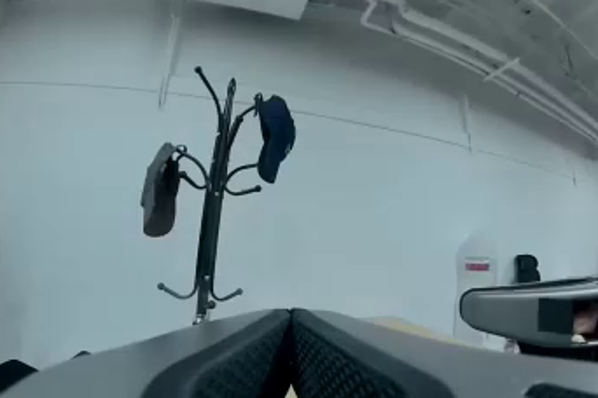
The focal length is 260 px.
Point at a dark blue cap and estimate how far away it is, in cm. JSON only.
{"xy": [275, 138], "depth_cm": 83.1}
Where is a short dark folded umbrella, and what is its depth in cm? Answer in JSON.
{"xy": [159, 191], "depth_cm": 88.2}
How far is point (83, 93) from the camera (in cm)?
159.8
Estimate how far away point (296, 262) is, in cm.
171.0
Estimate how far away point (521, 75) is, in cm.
214.5
